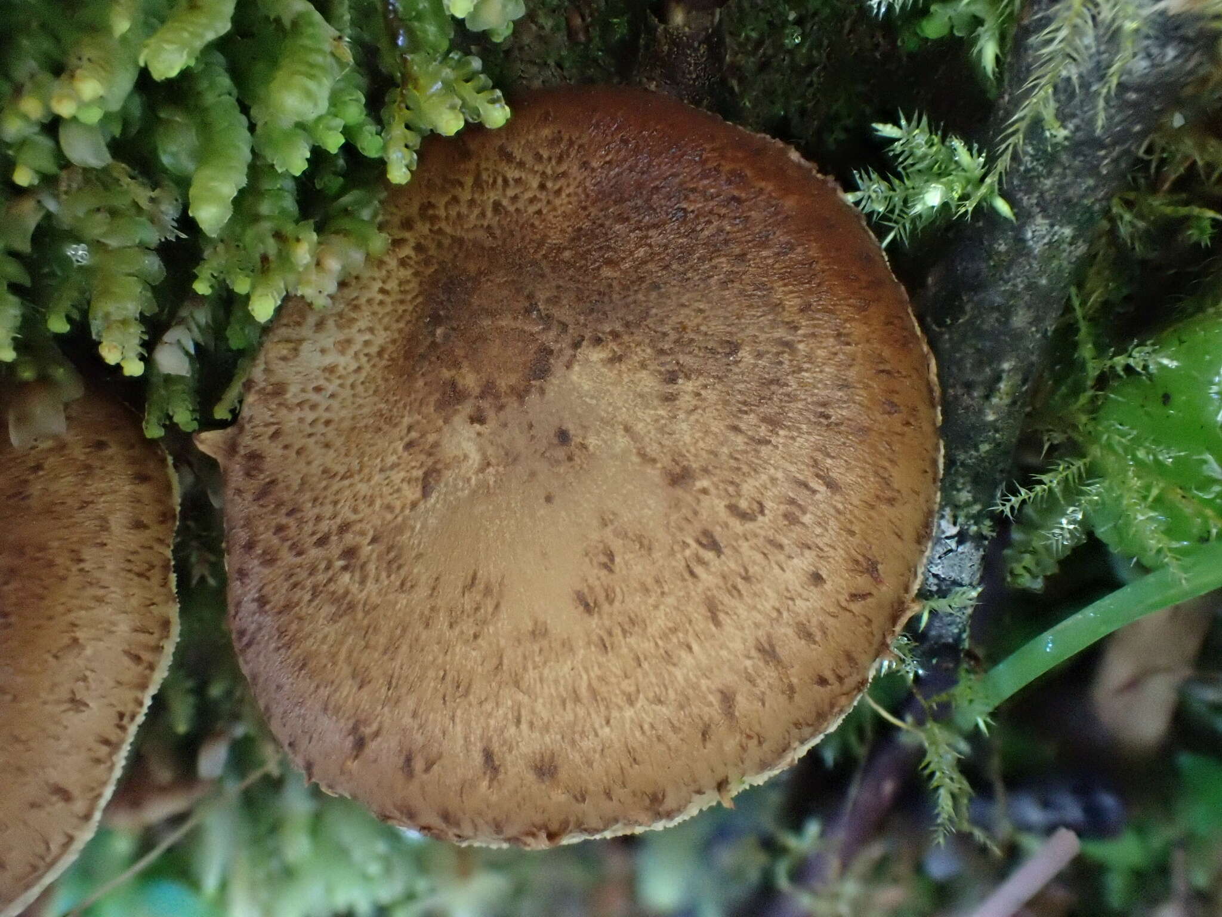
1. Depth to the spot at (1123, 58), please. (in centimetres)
~5.4 cm
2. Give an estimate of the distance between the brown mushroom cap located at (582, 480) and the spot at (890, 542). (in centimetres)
~1.6 cm
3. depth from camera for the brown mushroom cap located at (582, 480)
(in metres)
~0.061 m
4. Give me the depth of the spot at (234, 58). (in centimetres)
~6.3 cm
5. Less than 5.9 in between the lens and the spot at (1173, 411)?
Yes
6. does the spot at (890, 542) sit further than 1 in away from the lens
Yes
